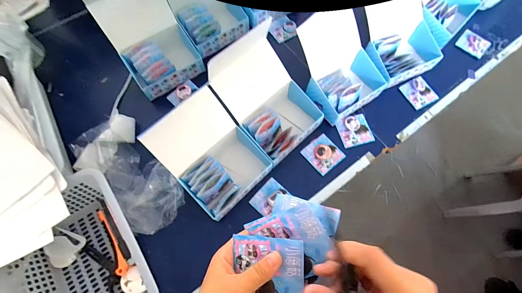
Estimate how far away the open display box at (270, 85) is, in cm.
50.7
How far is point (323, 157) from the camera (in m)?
0.54
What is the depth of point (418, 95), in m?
0.60
